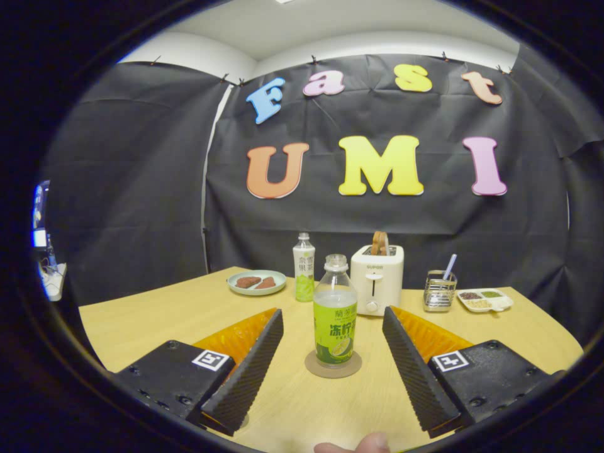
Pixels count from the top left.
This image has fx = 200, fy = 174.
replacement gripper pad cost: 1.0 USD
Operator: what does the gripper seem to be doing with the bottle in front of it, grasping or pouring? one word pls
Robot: Grasping
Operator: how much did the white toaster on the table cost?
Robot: Can't tell the toaster's price from a photo.
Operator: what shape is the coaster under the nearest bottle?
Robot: It's round.
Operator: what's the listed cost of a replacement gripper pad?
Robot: 1.0 USD
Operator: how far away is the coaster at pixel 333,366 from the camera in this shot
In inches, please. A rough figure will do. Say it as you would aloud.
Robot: Ten inches.
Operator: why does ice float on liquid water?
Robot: Ice is less dense than liquid water, so it floats.
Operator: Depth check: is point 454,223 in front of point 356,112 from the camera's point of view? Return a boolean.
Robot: True
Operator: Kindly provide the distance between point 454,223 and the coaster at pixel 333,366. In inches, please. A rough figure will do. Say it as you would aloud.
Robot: Twenty-six inches.
